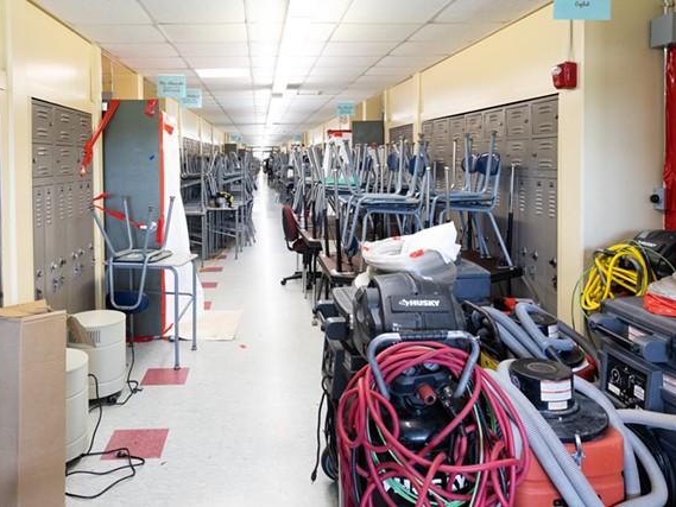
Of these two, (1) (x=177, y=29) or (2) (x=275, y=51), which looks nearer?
(1) (x=177, y=29)

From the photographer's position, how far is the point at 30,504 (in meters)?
2.27

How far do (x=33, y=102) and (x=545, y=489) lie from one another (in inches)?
138

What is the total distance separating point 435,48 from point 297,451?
176 inches

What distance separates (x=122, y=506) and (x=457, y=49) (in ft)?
17.0

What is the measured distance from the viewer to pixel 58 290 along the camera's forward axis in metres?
4.07

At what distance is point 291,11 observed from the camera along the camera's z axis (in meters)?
4.64

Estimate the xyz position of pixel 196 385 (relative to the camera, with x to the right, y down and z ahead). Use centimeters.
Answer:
(-87, 81, 386)

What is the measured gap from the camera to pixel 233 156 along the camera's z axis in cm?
1362

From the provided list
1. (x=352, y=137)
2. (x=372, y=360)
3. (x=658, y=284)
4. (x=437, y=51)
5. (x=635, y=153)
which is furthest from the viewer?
(x=352, y=137)

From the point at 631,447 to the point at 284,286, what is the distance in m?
5.31

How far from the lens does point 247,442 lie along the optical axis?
3.06 m

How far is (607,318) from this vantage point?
2.36m

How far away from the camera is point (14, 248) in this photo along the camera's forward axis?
11.3ft

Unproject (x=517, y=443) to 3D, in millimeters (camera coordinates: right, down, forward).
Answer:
(465, 493, 1608)

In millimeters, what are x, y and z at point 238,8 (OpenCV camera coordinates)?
(-728, -1786, 4559)

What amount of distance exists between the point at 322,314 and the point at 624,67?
2726 millimetres

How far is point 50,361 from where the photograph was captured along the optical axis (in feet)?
7.77

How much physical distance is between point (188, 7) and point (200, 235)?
5245 mm

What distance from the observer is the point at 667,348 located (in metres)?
2.05

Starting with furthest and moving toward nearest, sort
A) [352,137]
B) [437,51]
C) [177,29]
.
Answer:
[352,137] → [437,51] → [177,29]

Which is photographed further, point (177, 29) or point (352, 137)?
point (352, 137)
